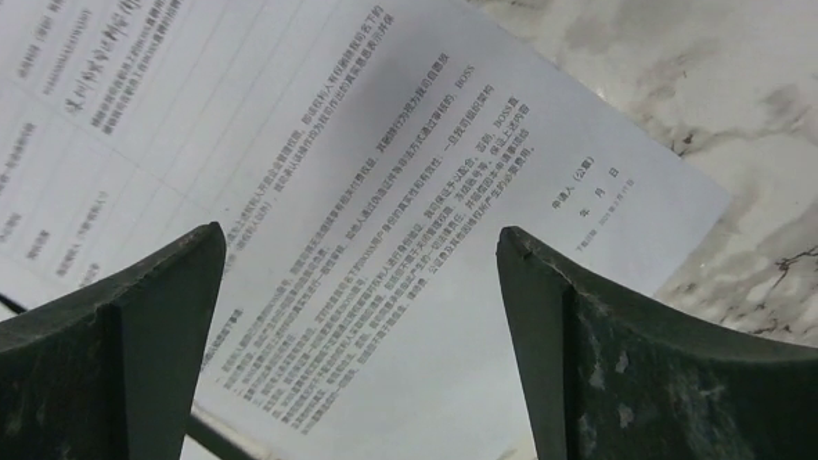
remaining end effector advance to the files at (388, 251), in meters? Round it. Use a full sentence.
The forward distance from the fingertips along the tool axis to the files at (388, 251) is 0.04 m.
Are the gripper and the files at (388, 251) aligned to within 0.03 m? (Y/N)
N
